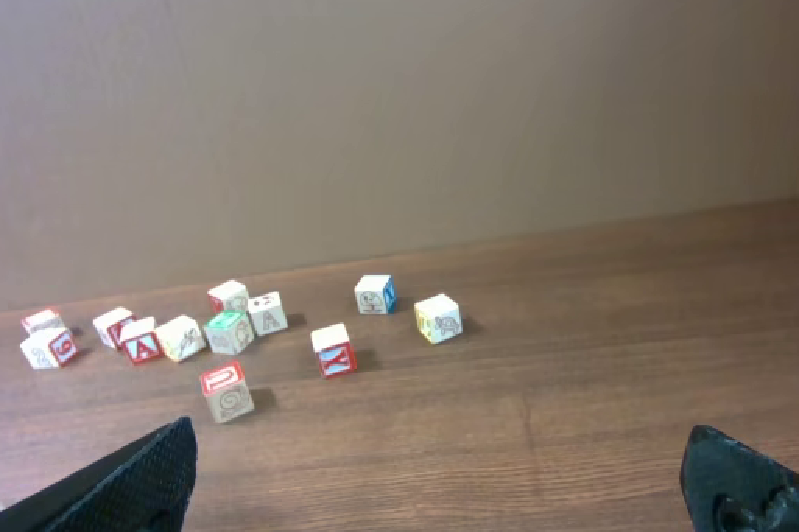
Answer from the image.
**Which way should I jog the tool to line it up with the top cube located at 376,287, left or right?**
From what I can see, left.

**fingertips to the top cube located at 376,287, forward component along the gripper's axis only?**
Approximately 37.9 cm.

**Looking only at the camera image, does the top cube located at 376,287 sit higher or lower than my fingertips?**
The top cube located at 376,287 is higher in the camera image.

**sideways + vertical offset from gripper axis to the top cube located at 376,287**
It's 6.5 cm left and 15.9 cm down in the gripper's frame.

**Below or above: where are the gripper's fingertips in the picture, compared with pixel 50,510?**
The gripper's fingertips appear above pixel 50,510 in the picture.

